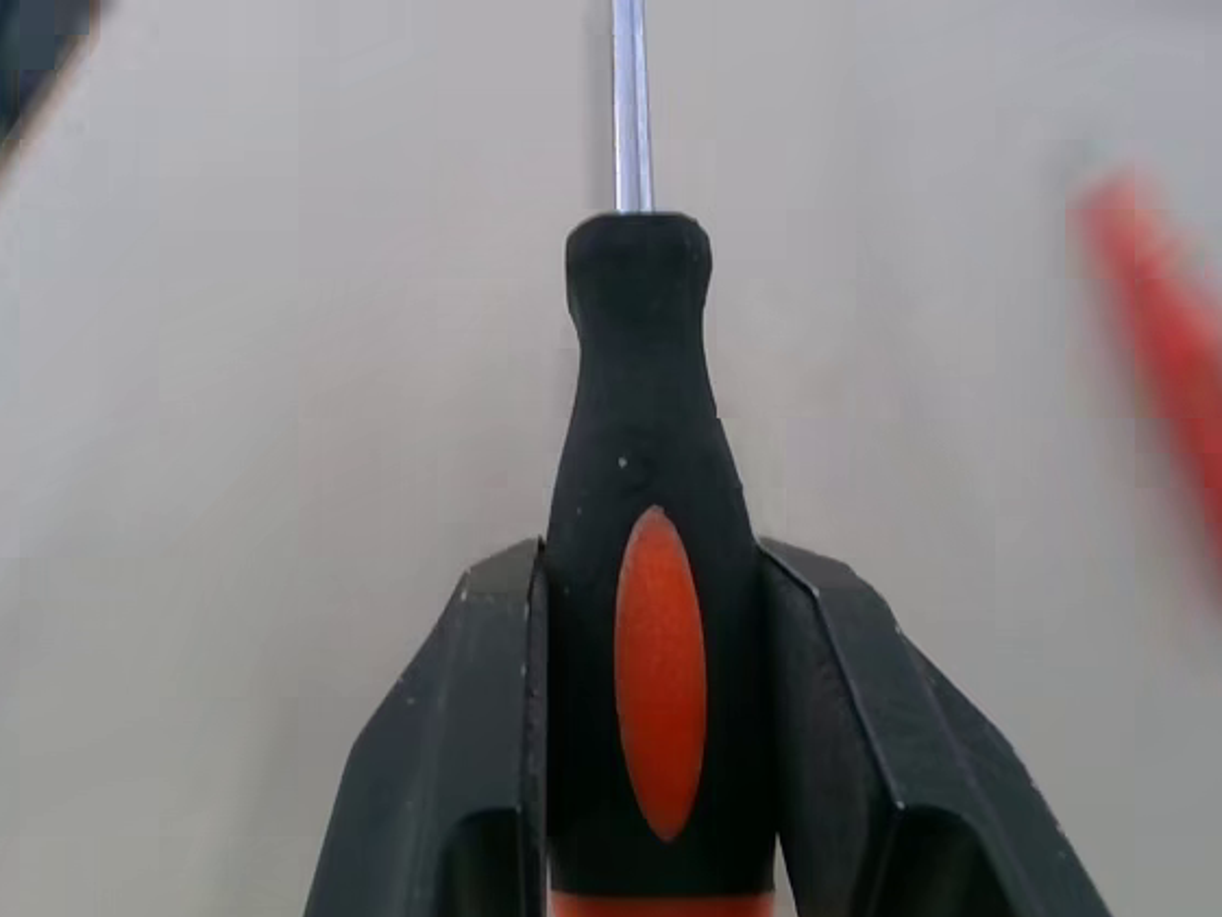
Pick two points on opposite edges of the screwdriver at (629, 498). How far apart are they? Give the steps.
Physical size ≈ 1.9 cm
Endpoints: (551, 500), (740, 497)
Size in the image = √((740 − 551)² + (500 − 497)²) = 189 px
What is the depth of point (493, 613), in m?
0.074
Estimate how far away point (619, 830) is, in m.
0.077
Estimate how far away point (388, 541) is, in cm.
13.3
